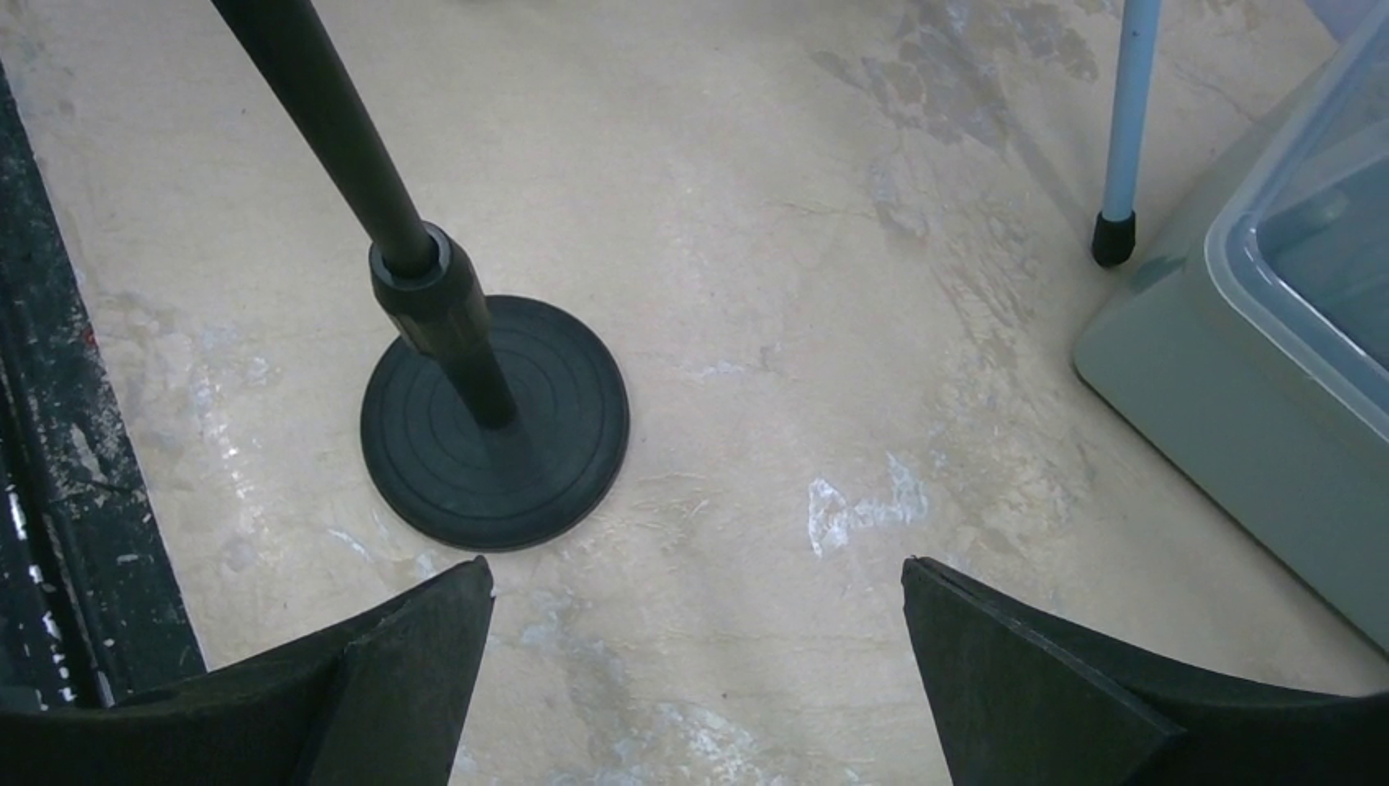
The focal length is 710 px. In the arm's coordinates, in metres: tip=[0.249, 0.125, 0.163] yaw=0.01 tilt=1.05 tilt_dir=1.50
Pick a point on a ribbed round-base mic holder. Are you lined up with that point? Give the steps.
Ribbed round-base mic holder: at (493, 405)
Where the gripper would land if lowered straight down: (645, 605)
Error right in the image ≈ -0.061 m
Error up in the image ≈ 0.071 m
Image right, in the arm's axes = (cos(yaw), sin(yaw)) = (cos(0.01), sin(0.01)) = (1.000, 0.010)
Image up, in the arm's axes = (-sin(yaw), cos(yaw)) = (-0.010, 1.000)
Move = error right * image right + error up * image up = -0.061 * (1.000, 0.010) + 0.071 * (-0.010, 1.000) = (-0.062, 0.070) m
Goal = tip + move = (0.249, 0.125) + (-0.062, 0.070) = (0.187, 0.195) m
Length of the move = sqrt((-0.062)^2 + 0.070^2) = 0.094 m
Lined up (within 0.02 m)? 0.094 >= 0.02, so no
